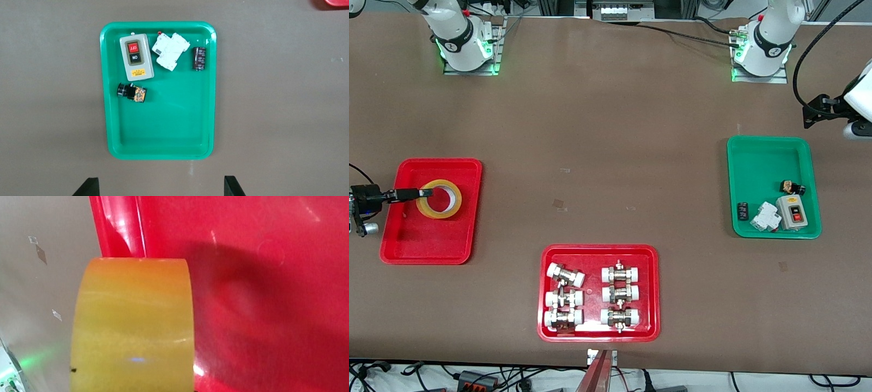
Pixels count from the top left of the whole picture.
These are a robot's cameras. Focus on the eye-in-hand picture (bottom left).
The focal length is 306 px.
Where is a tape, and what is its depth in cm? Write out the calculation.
Pixel: (132, 366)
Opposite edges: (71, 371), (192, 371)
Span in pixels = 192 - 71 = 121 px
Physical span ≈ 4.7 cm
Depth = focal length * physical span / span in pixels = 306 * 4.7 / 121 = 11.9 cm
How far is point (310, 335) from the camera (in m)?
0.169
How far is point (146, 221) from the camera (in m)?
0.235
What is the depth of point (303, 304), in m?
0.164
